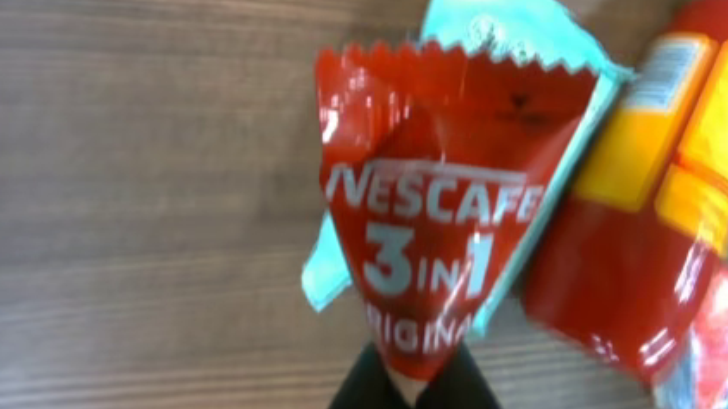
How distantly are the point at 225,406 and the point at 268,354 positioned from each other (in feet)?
0.08

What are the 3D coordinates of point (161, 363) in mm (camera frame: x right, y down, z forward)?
(-67, 53, 198)

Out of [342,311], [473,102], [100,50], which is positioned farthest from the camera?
[342,311]

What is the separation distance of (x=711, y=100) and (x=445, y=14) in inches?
3.69

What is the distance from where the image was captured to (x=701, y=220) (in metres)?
0.17

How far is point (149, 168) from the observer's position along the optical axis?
0.597 ft

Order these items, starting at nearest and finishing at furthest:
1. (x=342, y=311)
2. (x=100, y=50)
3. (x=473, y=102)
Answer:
(x=473, y=102) < (x=100, y=50) < (x=342, y=311)

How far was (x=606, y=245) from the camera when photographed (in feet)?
0.59

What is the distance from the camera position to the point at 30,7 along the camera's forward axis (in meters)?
0.16

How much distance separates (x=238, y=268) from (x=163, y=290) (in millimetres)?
25

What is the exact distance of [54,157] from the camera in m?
0.17

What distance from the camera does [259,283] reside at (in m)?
0.20

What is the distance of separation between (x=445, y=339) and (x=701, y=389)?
21.8 centimetres

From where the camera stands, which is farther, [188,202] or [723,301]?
[723,301]

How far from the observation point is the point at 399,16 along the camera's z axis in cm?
19.0

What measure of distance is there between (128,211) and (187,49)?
0.177 feet

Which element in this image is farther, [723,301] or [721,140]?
[723,301]

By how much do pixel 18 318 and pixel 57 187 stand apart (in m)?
0.04

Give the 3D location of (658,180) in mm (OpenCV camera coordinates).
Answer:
(96, -8, 174)

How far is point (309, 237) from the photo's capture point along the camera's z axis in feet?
0.66

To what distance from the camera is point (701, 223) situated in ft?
0.56

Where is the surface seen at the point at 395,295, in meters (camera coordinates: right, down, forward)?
(0.004, 0.012, 0.072)

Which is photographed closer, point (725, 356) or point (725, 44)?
point (725, 44)
